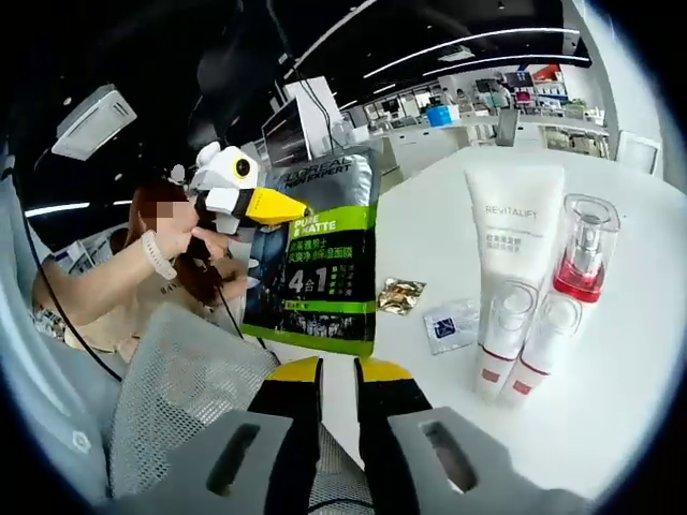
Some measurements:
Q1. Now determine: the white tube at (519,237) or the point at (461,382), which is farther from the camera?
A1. the point at (461,382)

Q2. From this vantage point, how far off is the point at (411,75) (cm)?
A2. roughly 391.3 cm

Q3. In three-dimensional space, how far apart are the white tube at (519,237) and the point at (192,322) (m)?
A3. roughly 0.309 m

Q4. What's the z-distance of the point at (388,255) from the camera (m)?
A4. roughly 0.397 m

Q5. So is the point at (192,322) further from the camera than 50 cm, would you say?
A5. no

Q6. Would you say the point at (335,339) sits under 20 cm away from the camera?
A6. yes

